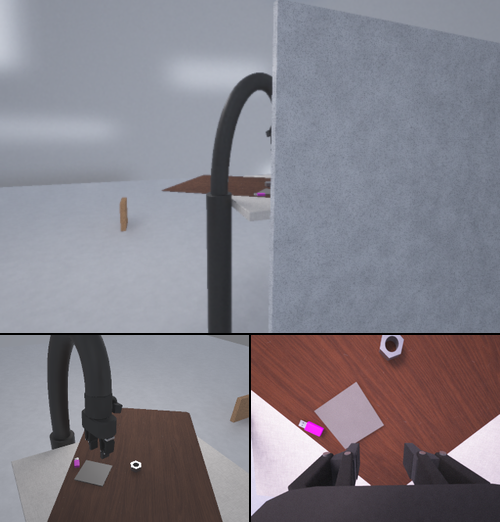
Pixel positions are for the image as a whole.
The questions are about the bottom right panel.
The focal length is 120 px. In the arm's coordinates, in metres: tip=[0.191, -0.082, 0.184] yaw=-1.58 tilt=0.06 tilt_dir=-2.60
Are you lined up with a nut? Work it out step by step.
Nut: pixel (398, 345)
Going straight down, the gripper lands at: (375, 423)
Offset right in the image ≈ 0.033 m
Offset up in the image ≈ 0.124 m
Image right, in the arm's axes = (cos(yaw), sin(yaw)) = (cos(-1.58), sin(-1.58)) = (-0.009, -1.000)
Image up, in the arm's axes = (-sin(yaw), cos(yaw)) = (1.000, -0.009)
Move = offset right × image right + offset up × image up = 0.033 × (-0.009, -1.000) + 0.124 × (1.000, -0.009) = (0.124, -0.034) m
Target = tip + move = (0.191, -0.082) + (0.124, -0.034) = (0.315, -0.116) m
Length of the move = √(0.124² + (-0.034)²) = 0.129 m
Lined up (within 0.02 m)? 0.129 ≥ 0.02, so no
